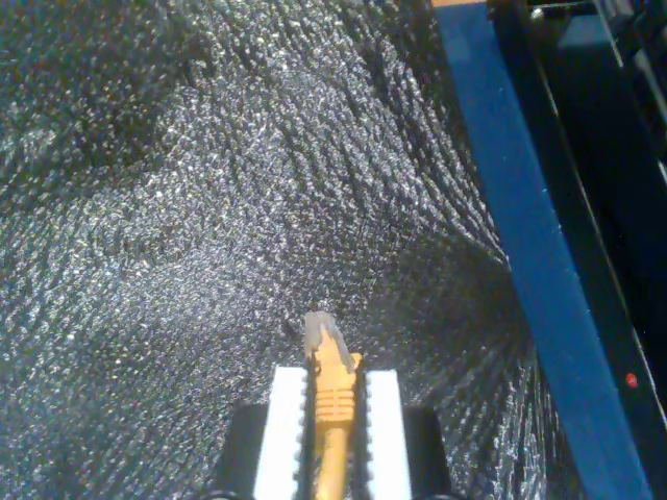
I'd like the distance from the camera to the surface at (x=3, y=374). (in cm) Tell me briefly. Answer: 38.8cm or so.
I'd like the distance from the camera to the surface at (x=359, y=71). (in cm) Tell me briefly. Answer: 49.1cm or so.
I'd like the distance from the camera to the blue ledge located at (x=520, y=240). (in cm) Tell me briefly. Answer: 51.9cm or so.
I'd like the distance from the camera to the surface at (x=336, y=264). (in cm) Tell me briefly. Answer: 45.3cm or so.
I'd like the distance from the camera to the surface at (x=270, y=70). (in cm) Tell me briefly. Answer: 47.5cm or so.
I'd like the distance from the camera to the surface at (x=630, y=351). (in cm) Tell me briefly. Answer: 48.9cm or so.
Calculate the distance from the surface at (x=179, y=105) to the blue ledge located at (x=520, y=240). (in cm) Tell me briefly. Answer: About 28.5cm.
